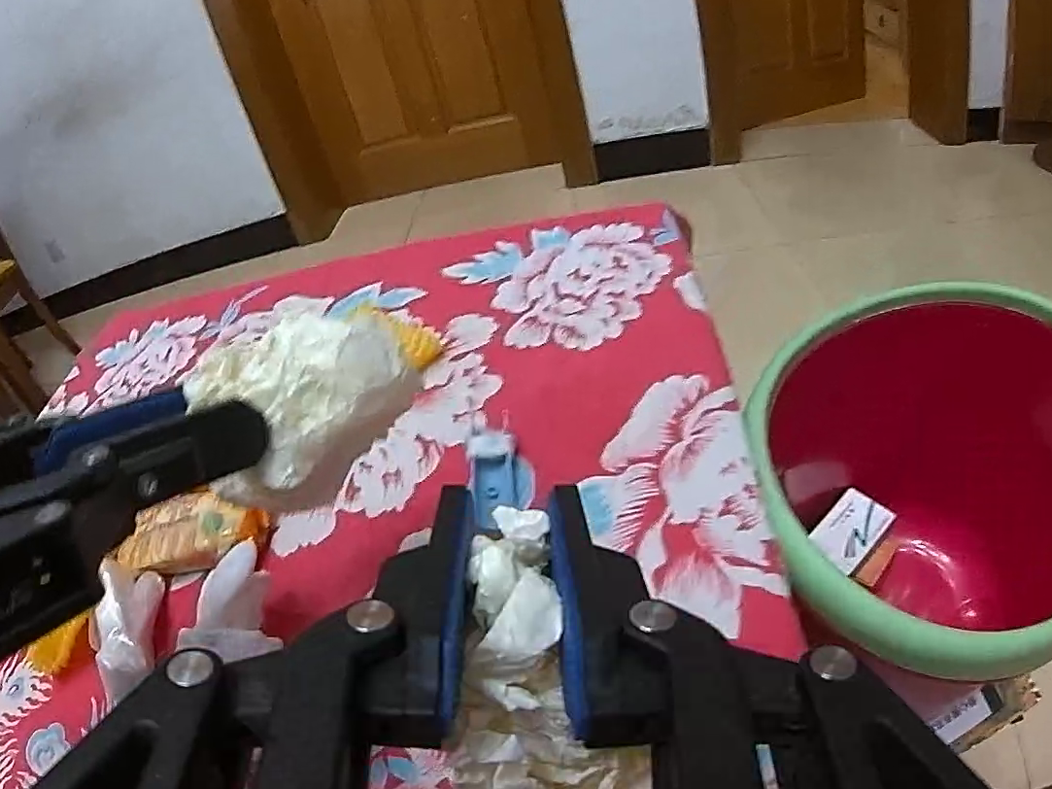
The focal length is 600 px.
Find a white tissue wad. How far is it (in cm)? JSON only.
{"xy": [327, 385], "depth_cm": 14.7}
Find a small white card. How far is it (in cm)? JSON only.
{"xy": [856, 521], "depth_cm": 39.8}
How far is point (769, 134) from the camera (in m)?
1.763
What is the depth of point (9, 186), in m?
1.665
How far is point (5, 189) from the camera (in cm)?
167.0
